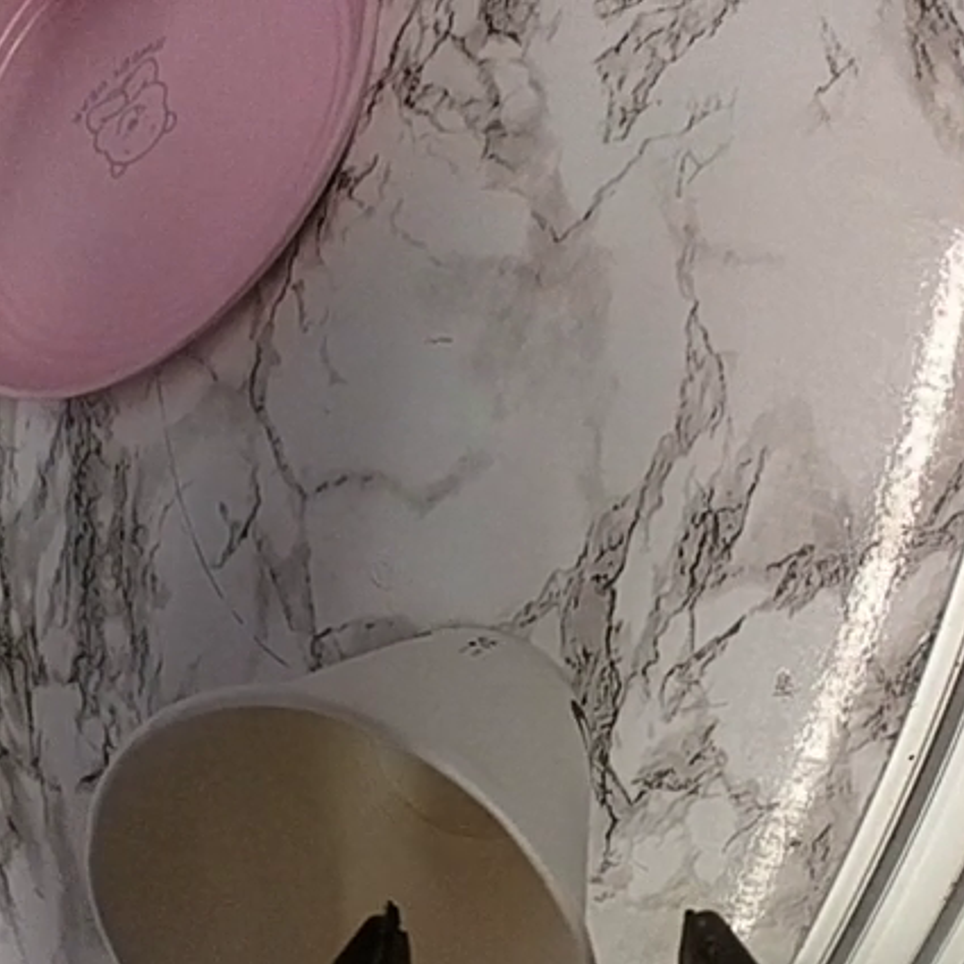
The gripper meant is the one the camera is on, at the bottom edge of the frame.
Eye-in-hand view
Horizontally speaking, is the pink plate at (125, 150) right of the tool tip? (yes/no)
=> No
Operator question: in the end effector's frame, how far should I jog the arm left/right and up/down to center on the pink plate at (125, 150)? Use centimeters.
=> Left: 13.8 cm, up: 12.3 cm
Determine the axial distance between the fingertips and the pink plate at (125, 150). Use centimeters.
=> 18.0 cm
